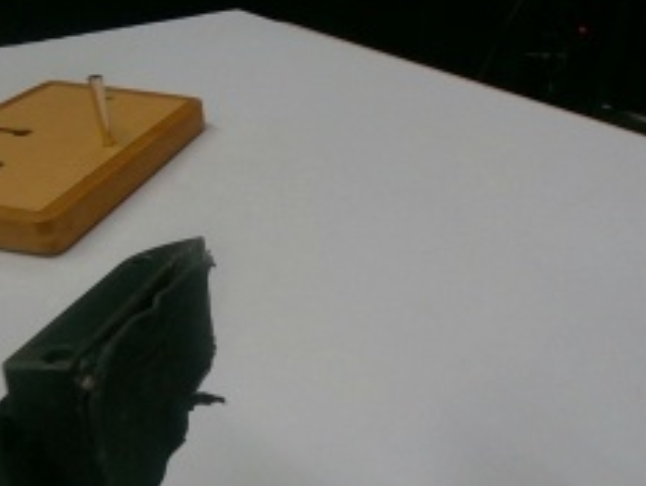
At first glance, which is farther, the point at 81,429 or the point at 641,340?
the point at 641,340

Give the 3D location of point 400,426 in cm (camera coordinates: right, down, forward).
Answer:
(2.8, 6.6, 21.4)

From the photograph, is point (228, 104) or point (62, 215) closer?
point (62, 215)

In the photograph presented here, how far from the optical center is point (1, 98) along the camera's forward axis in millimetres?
483

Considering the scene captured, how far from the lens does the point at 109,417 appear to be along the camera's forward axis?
0.069 m

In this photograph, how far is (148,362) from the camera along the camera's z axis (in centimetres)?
7.8

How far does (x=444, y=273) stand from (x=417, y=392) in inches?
3.19

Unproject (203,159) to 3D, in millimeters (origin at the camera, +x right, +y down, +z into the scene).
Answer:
(-75, -53, 398)

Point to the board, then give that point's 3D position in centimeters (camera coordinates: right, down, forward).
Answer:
(23, 165), at (-15.9, -4.2, 34.0)

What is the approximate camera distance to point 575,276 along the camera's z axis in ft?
0.946

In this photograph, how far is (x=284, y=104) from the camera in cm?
48.4

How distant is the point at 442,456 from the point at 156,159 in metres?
0.256

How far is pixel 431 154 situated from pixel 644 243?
0.151 meters

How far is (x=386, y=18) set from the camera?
150.8 centimetres

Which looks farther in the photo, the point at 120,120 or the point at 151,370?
the point at 120,120

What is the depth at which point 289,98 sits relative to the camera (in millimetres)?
492

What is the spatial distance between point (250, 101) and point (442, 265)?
0.253 m

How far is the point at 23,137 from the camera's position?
37.0 centimetres
